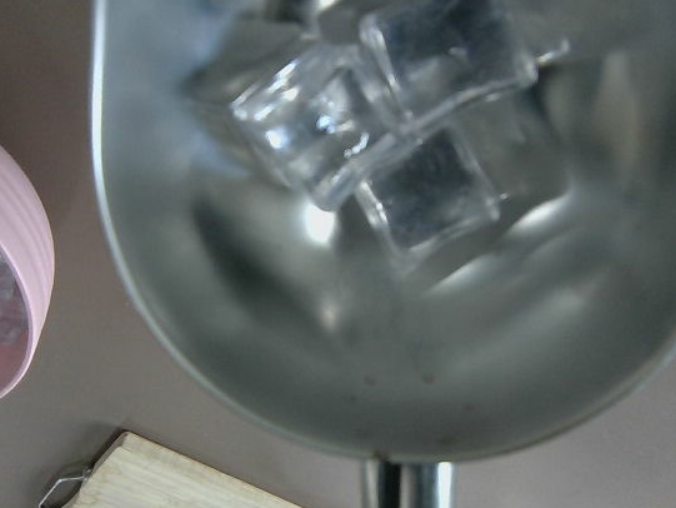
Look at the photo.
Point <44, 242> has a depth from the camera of 12in.
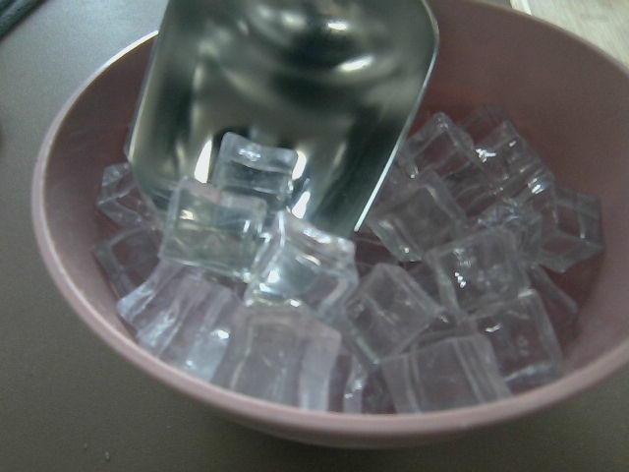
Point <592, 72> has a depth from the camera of 7in.
